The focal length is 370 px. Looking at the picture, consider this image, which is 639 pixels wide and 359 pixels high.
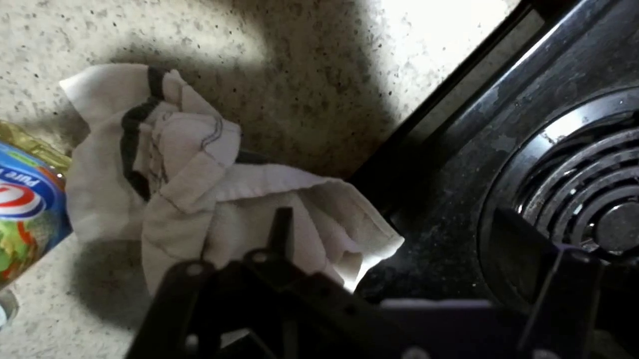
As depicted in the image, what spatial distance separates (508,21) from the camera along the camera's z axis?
0.822 ft

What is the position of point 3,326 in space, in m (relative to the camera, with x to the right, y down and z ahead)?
(-0.294, 0.135, 0.338)

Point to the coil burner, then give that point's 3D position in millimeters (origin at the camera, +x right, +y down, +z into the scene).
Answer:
(617, 227), at (200, 32, 249)

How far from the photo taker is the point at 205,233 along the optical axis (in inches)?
8.79

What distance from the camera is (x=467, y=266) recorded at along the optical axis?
270mm

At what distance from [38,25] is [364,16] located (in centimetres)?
22.0

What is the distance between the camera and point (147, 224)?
221mm

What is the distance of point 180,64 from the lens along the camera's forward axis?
0.258 meters

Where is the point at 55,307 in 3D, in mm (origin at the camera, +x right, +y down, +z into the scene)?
(-242, 115, 332)

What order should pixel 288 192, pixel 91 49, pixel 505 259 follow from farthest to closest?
pixel 91 49
pixel 288 192
pixel 505 259

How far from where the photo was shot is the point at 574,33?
210 mm

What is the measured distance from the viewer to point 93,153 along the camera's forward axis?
0.822 ft

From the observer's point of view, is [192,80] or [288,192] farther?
[192,80]

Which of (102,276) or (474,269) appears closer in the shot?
(474,269)

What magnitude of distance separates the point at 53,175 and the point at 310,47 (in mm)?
198

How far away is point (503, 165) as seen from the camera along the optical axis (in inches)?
9.54

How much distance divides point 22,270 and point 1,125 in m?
0.112

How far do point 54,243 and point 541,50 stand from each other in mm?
332
